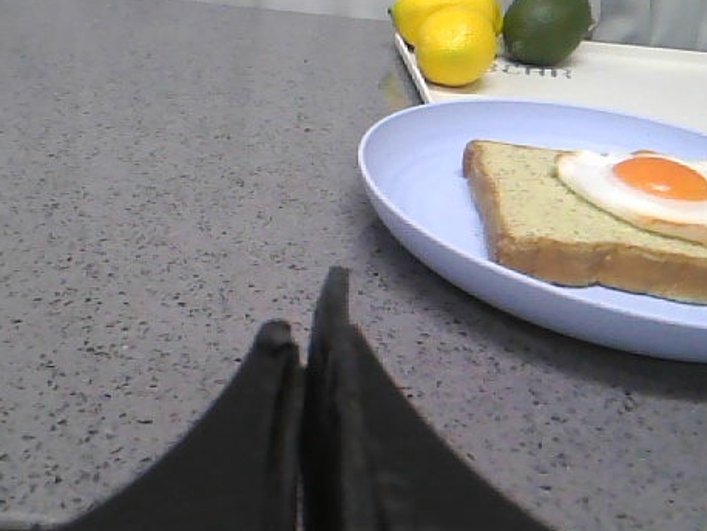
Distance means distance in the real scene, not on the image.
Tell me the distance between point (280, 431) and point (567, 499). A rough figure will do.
6 in
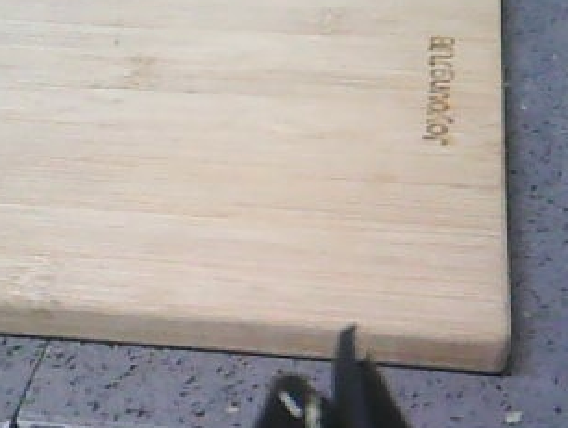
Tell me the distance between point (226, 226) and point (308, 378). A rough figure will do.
2 in
